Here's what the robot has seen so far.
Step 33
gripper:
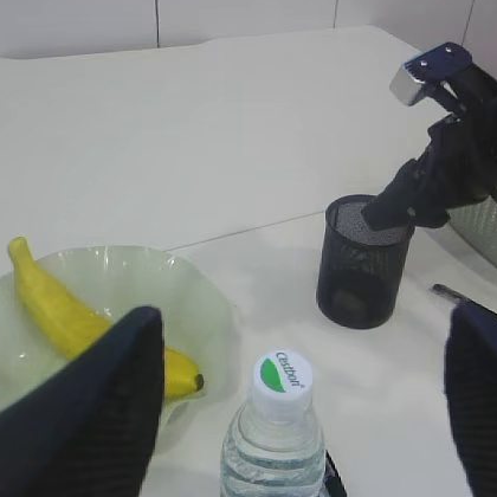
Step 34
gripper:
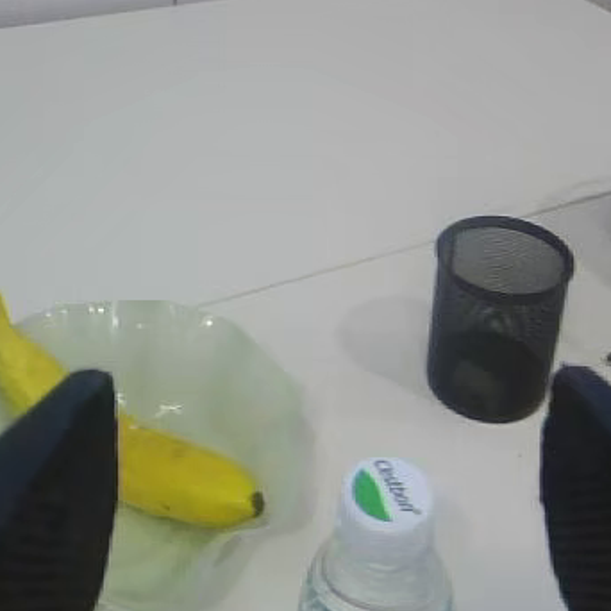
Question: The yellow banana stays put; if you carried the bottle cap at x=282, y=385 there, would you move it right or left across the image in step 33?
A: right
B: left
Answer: B

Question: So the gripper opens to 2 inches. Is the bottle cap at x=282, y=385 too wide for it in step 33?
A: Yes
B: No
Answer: B

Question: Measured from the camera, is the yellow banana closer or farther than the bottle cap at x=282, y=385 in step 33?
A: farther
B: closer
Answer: A

